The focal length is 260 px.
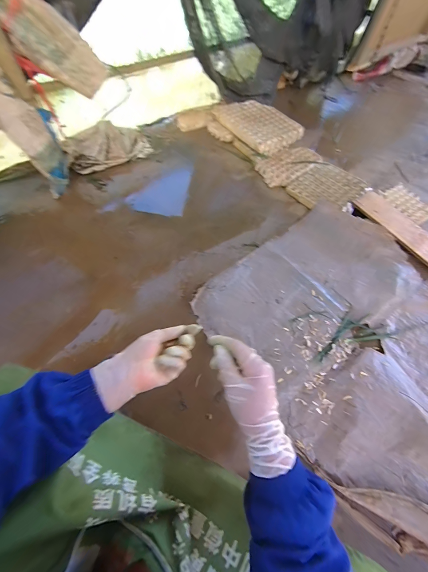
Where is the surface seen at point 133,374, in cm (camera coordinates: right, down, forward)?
(-10.5, 11.6, 33.5)

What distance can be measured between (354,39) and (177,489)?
2.367m

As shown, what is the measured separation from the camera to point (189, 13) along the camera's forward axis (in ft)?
3.539

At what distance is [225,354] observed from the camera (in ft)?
1.075

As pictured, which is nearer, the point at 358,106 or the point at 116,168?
the point at 116,168

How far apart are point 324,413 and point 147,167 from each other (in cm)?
136.1

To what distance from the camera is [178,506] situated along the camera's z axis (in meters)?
0.396

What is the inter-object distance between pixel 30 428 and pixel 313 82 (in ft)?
7.651

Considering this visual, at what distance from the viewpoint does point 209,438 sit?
0.729 m

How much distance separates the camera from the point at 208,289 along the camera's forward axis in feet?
3.195

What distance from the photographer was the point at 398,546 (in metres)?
0.622

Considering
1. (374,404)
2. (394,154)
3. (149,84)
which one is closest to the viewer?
(374,404)

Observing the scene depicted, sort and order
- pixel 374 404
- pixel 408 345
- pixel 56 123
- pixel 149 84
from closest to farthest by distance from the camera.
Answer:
pixel 374 404, pixel 408 345, pixel 56 123, pixel 149 84

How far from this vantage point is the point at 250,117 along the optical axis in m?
1.408

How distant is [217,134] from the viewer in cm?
143.8

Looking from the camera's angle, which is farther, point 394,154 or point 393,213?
point 394,154

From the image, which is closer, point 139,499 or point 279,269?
point 139,499

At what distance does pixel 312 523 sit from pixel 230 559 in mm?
183

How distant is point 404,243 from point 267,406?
115.3 centimetres

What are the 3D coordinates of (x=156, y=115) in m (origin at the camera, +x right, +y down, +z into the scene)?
(-0.327, -0.972, 1.465)

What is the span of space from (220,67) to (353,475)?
181.5cm

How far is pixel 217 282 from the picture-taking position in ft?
3.251

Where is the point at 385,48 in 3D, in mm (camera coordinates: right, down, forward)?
(1210, -1675, 1811)
